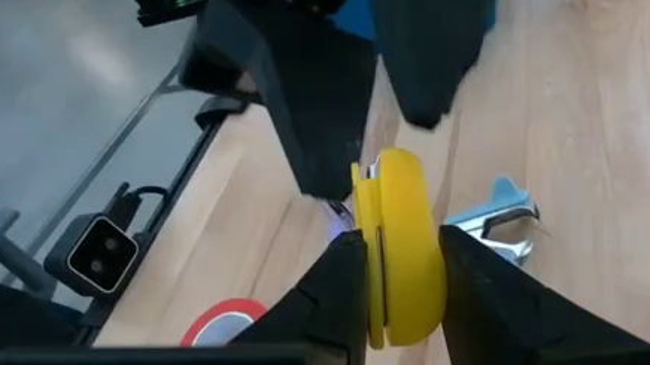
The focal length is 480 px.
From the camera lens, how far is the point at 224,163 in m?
0.426

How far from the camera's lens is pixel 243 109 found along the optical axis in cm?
47.2

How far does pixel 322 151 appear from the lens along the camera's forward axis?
5.18 inches

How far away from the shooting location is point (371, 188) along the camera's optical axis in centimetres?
10.5

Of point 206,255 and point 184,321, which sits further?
point 206,255

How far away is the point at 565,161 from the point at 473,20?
0.222 metres

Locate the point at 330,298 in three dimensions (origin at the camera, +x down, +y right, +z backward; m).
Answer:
(0.017, 0.001, -0.071)

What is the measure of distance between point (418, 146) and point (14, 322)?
751mm

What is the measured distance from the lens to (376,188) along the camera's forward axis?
0.105 meters

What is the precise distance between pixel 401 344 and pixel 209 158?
36.6 cm

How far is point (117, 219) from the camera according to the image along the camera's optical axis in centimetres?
37.2

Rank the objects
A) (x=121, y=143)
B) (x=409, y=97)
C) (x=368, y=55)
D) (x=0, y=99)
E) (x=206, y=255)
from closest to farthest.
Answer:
(x=409, y=97) < (x=368, y=55) < (x=206, y=255) < (x=121, y=143) < (x=0, y=99)

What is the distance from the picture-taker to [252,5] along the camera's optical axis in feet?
0.501

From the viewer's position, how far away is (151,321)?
0.334m

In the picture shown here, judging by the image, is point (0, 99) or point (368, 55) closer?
point (368, 55)

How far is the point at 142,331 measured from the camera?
1.087ft

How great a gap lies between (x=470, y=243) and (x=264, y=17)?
0.099m

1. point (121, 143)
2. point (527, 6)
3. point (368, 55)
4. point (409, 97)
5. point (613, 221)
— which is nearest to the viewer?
point (409, 97)

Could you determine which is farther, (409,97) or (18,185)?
(18,185)

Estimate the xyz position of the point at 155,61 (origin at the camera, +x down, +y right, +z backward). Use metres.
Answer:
(-0.709, -0.987, -2.853)

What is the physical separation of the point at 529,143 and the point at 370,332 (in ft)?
0.829

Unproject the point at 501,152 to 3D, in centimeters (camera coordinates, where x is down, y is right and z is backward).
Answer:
(-2.0, 11.7, -31.1)

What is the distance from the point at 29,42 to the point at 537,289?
15.307 feet
